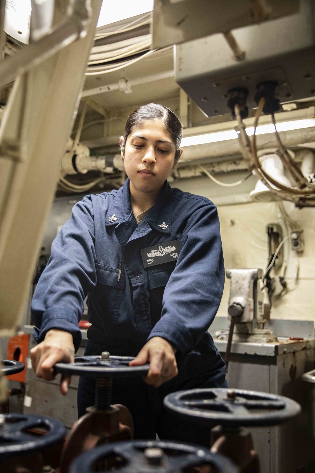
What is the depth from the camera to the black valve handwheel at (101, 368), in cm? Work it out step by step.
Edge pixels: (54, 366), (149, 366)
Physical size parallel to the image plane ≈ 19.1 cm
Size in the image = 149 - 54 = 95 px
Focal length ≈ 390 px
Depth = focal length × physical size / size in the image = 390 × 19.1 / 95 = 78.4 cm
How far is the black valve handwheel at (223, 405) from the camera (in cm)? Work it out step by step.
Edge pixels: (165, 406), (300, 406)
Physical size parallel to the image plane ≈ 26.9 cm
Size in the image = 300 - 165 = 135 px
Depth = focal length × physical size / size in the image = 390 × 26.9 / 135 = 77.7 cm
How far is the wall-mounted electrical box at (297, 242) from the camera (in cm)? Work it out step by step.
Edge pixels: (296, 230), (297, 252)
Physical size parallel to the image plane ≈ 17.9 cm
Size in the image = √((297 - 296)² + (252 - 230)²) = 22 px
Depth = focal length × physical size / size in the image = 390 × 17.9 / 22 = 317.3 cm
